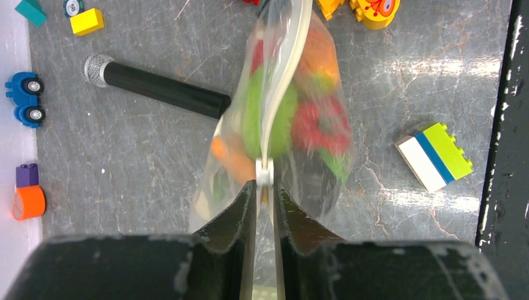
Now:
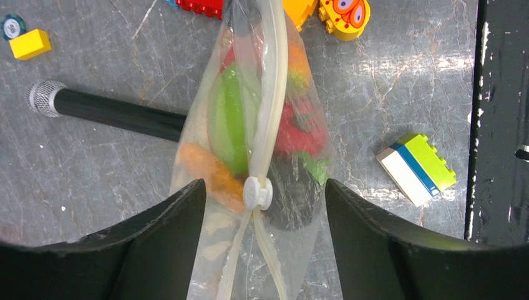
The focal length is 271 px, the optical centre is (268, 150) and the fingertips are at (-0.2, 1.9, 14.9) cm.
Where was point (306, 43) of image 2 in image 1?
[335, 32]
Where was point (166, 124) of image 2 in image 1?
[199, 99]
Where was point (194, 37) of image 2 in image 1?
[231, 21]
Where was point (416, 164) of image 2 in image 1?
[433, 153]
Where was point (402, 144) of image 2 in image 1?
[421, 131]
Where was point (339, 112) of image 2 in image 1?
[362, 98]
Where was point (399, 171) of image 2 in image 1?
[416, 158]
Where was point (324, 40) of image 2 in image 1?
[353, 28]
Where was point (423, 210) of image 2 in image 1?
[436, 197]
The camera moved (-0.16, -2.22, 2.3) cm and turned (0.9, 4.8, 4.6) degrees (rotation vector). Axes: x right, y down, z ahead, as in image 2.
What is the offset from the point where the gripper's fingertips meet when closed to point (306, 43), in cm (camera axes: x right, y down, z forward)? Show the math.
Match in image 1: (335, 32)
Lens distortion: small
With the camera's turn undone = (335, 32) rotated by (-0.9, -4.8, -4.6) degrees = (302, 35)
Parallax in y = 35 - 43 = -8 px, too small to triangulate
Depth by eye: about 31.8 cm
Right of the camera = (x - centre x) * depth / focal length = (306 - 268) * 31.8 / 271 = 4.5 cm
Down from the camera = (y - centre y) * depth / focal length = (43 - 150) * 31.8 / 271 = -12.6 cm
From the fingertips = (right, down, depth) - fingertips = (4.5, -12.6, 31.8) - (-0.2, 1.9, 14.9) = (4.7, -14.5, 16.9) cm
Is that point where the fingertips would close? no
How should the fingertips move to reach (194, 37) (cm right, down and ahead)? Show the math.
Match in image 1: (231, 21)
Lens distortion: small
With the camera's turn undone = (231, 21) rotated by (-0.9, -4.8, -4.6) degrees = (198, 28)
Parallax in y = 28 - 37 = -9 px, too small to triangulate
Depth by eye: about 34.0 cm
Right of the camera = (x - centre x) * depth / focal length = (194 - 268) * 34.0 / 271 = -9.3 cm
Down from the camera = (y - centre y) * depth / focal length = (37 - 150) * 34.0 / 271 = -14.2 cm
From the fingertips = (right, down, depth) - fingertips = (-9.3, -14.2, 34.0) - (-0.2, 1.9, 14.9) = (-9.1, -16.1, 19.1) cm
Is that point where the fingertips would close? no
